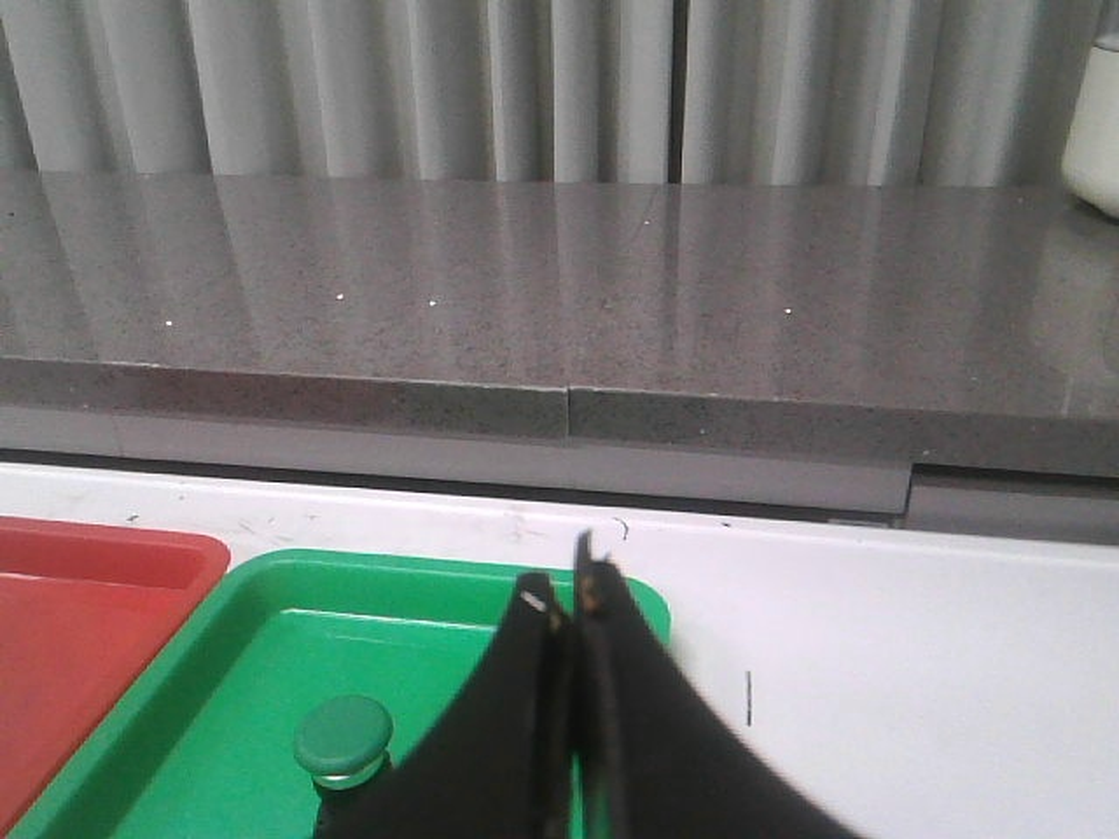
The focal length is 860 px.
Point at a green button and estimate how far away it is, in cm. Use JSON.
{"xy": [343, 734], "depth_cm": 33.8}
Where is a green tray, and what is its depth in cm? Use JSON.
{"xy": [305, 628], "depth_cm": 50.4}
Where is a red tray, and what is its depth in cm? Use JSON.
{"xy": [95, 595], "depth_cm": 53.8}
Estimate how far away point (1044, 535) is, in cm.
56.7
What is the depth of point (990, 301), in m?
0.703
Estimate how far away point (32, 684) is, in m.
0.470
